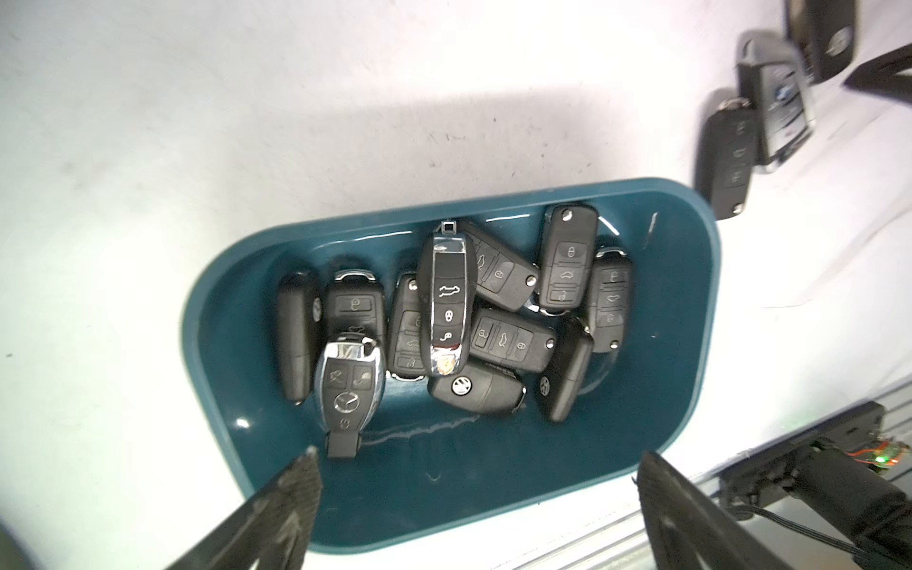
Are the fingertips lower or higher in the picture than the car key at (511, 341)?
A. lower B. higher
A. lower
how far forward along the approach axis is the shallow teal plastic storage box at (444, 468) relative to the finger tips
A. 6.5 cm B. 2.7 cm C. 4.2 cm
A. 6.5 cm
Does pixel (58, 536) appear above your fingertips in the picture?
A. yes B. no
B. no
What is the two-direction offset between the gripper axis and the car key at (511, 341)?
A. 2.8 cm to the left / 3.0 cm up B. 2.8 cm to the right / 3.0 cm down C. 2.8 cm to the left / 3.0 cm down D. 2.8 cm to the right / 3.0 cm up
B. 2.8 cm to the right / 3.0 cm down
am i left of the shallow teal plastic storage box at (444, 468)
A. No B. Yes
A. No
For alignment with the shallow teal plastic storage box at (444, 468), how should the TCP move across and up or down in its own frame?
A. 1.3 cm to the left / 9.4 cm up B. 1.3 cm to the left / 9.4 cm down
B. 1.3 cm to the left / 9.4 cm down
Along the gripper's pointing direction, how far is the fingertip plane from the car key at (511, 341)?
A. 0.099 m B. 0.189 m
A. 0.099 m
